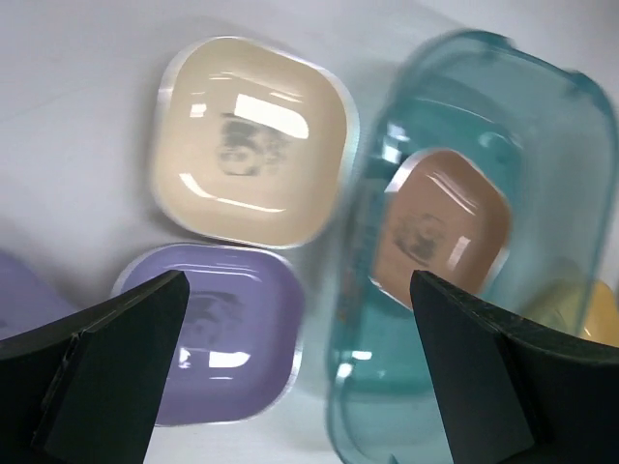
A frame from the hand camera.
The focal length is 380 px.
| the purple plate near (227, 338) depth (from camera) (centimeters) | 33 |
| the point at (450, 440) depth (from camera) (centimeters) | 11 |
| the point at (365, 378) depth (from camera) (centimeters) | 38 |
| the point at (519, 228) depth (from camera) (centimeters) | 43 |
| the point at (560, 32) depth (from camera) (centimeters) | 41 |
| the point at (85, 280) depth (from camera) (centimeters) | 28 |
